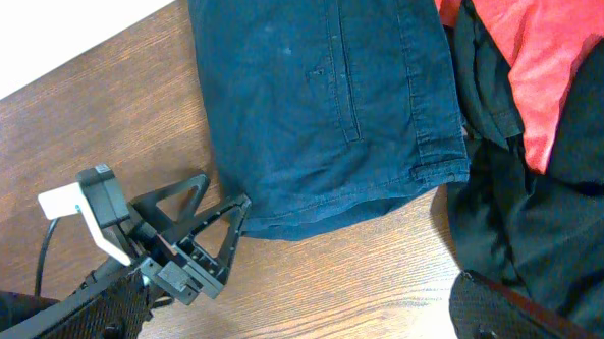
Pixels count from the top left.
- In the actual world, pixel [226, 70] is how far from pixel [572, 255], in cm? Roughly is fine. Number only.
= 35
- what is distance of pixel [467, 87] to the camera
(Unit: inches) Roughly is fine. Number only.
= 12
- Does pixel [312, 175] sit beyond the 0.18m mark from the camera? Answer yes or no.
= yes
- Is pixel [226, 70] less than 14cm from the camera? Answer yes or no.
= no
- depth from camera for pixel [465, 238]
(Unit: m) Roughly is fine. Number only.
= 0.32
